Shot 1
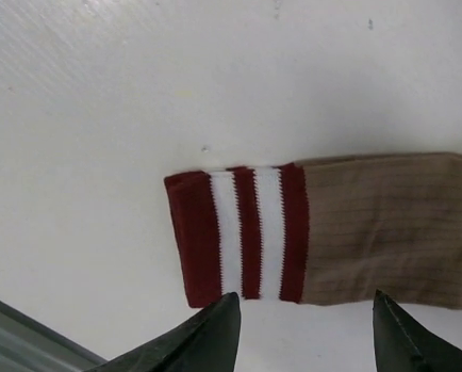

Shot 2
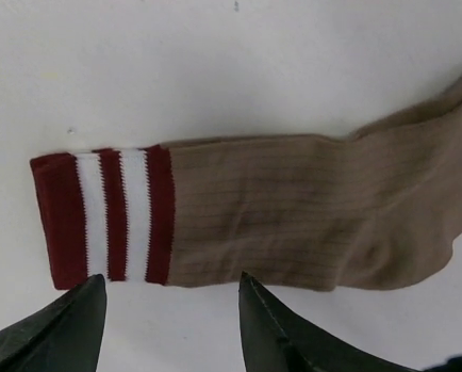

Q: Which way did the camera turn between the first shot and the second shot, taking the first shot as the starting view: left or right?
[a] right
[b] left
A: a
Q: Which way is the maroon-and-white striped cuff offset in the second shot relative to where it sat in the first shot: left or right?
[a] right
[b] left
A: b
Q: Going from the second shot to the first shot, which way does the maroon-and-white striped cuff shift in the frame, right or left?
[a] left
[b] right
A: b
